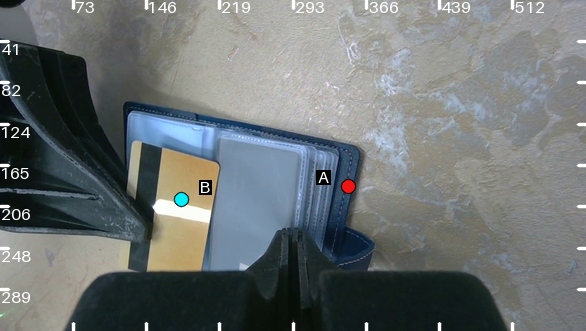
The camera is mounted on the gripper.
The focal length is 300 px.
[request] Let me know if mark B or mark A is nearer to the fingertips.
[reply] Among mark B and mark A, the end effector's fingertips are closer to mark A.
